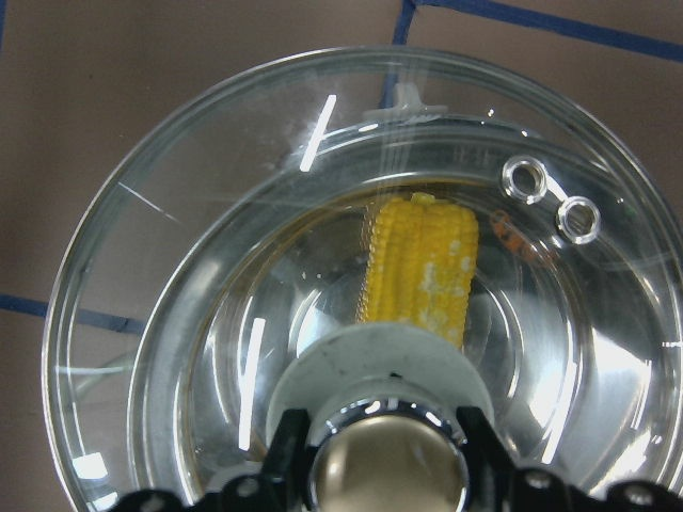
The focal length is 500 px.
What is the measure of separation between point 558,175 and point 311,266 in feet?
0.43

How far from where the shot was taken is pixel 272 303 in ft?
0.91

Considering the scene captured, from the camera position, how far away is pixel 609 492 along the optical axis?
0.10 meters

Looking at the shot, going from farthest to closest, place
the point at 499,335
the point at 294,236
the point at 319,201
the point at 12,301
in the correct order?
1. the point at 12,301
2. the point at 499,335
3. the point at 294,236
4. the point at 319,201

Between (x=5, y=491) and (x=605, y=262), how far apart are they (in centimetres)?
39.9

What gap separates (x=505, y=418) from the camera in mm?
267

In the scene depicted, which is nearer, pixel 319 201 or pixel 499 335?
pixel 319 201

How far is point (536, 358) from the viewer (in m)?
0.26

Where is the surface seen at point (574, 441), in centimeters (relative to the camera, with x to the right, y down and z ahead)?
(10.9, 8.8, 23.5)

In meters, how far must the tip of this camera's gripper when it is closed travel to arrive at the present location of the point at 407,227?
0.10

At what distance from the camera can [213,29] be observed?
11.84 inches

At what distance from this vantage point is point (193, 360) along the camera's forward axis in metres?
0.22

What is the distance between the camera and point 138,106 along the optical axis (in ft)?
1.00

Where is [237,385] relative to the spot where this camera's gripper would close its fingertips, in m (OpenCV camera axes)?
(-0.067, 0.010, 0.098)

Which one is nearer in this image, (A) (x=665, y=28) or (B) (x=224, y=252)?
(B) (x=224, y=252)

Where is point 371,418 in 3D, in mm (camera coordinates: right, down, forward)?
(7, 41, 126)

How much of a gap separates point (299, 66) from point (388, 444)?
15.1 centimetres

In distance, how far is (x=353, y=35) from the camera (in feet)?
0.99

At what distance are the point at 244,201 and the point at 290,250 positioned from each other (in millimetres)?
56

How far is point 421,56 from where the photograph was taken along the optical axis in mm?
217

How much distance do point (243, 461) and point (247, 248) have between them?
0.349ft

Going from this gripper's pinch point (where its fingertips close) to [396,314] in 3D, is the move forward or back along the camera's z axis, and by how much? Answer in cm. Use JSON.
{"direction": "forward", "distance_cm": 6.8}

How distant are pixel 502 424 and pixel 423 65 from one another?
0.617 ft

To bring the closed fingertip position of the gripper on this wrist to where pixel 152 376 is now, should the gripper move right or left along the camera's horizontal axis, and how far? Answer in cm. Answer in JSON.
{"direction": "left", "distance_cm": 9.0}

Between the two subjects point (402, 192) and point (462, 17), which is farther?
point (462, 17)

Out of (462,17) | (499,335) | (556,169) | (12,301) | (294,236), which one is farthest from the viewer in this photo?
(12,301)

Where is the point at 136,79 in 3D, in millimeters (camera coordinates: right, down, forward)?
(-127, -109, 304)
